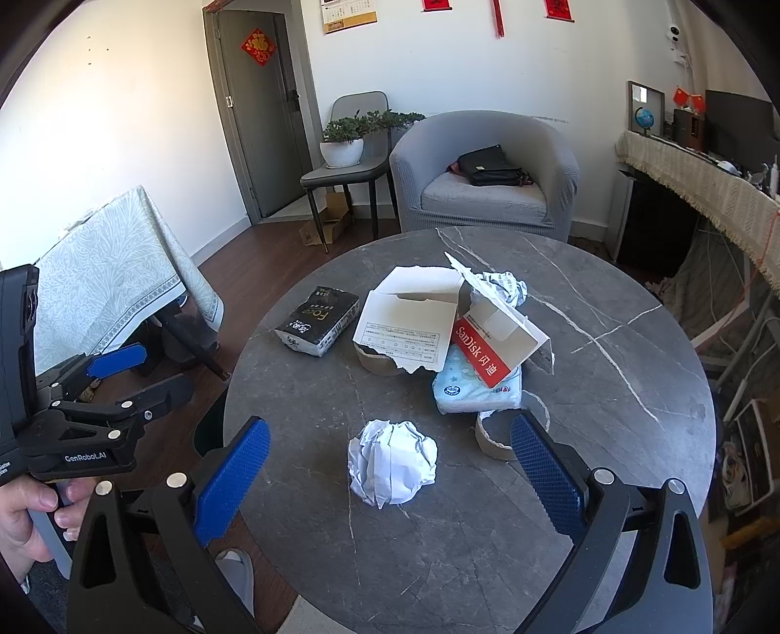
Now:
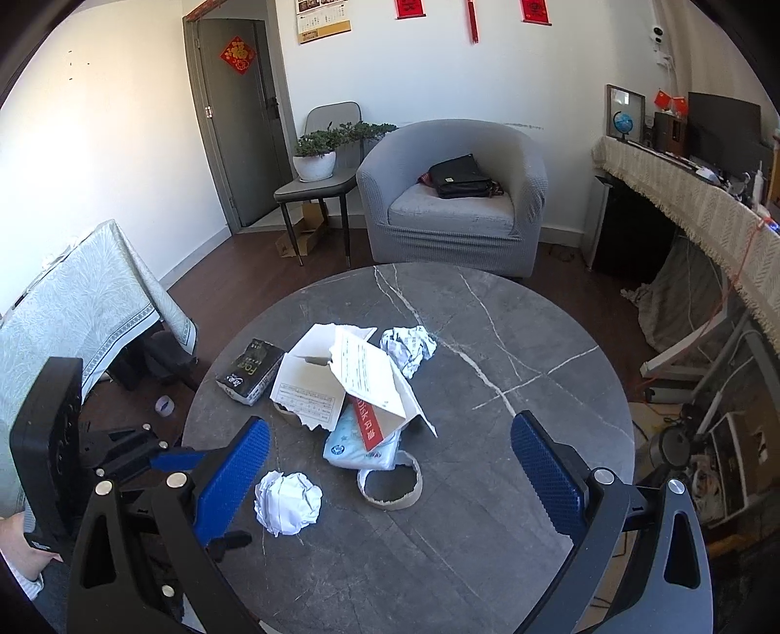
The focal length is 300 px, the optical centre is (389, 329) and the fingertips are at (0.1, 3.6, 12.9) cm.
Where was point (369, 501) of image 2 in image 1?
[495, 448]
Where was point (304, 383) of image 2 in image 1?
[398, 321]
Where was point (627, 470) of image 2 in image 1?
[709, 412]
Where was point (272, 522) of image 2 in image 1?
[377, 487]
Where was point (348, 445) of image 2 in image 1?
[462, 385]
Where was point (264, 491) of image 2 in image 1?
[367, 445]
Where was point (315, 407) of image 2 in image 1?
[414, 347]
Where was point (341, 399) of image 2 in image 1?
[448, 335]
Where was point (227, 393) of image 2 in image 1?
[288, 344]
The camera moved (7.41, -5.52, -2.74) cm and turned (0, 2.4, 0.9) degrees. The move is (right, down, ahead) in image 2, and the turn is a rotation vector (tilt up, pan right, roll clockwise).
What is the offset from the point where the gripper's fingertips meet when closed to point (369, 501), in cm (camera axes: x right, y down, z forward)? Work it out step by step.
In image 1: (495, 448)
Lens distortion: too large to triangulate
Depth ≈ 19.5 cm
Right of the camera ≈ -1.5 cm
Down from the camera ≈ 12.7 cm
Offset = (right, down, depth) - fingertips = (-1.5, 12.7, 19.5) - (0.1, 3.6, 12.9) = (-1.6, 9.1, 6.6) cm
Would the fingertips close on that exact spot? no
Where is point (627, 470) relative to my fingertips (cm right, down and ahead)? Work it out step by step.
In image 1: (709, 412)
Lens distortion: too large to triangulate
Depth ≈ 18.2 cm
Right of the camera ≈ 21.4 cm
Down from the camera ≈ 12.7 cm
Offset = (right, down, depth) - fingertips = (21.4, 12.7, 18.2) - (0.1, 3.6, 12.9) = (21.3, 9.1, 5.3) cm
Would the fingertips close on that exact spot? no
